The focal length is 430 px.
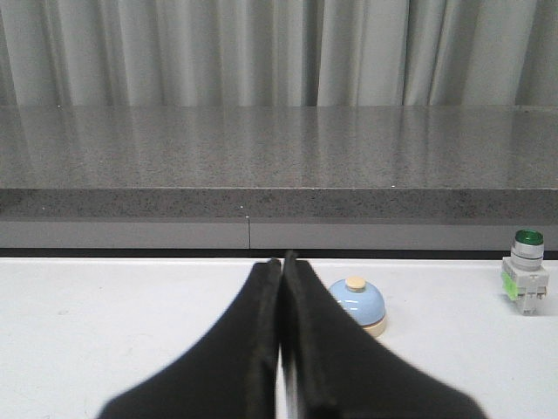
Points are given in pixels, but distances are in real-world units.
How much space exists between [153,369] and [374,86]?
33.42 inches

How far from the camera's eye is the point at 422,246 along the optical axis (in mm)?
543

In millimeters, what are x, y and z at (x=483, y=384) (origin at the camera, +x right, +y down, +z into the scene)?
(166, 158, 351)

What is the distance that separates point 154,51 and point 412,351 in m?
0.956

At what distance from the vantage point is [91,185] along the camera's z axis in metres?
0.546

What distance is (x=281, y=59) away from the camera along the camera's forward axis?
104.7 cm

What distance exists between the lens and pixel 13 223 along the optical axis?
0.562 m

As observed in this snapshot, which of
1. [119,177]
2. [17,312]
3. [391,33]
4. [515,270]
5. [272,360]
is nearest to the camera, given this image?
[272,360]

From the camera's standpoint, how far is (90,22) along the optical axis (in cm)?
107.1

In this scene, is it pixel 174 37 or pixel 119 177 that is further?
pixel 174 37

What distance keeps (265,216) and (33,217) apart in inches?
11.83

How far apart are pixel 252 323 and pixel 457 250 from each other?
1.680 feet

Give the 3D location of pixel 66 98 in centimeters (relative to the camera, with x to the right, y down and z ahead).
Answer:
(-56.7, -24.4, 114.6)

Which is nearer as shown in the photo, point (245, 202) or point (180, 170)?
point (245, 202)

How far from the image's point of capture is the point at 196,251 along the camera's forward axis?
568mm

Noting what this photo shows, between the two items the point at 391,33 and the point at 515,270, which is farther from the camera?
the point at 391,33

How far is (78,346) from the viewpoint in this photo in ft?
1.342

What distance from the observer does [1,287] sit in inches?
20.04

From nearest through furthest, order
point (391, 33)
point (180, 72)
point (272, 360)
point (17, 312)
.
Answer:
point (272, 360)
point (17, 312)
point (391, 33)
point (180, 72)

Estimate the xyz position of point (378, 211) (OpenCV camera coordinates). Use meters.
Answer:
(0.121, 0.026, 0.523)

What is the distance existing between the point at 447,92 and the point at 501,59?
0.145 m

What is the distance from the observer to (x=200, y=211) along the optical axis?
0.540 metres

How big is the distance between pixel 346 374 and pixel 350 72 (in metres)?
1.052
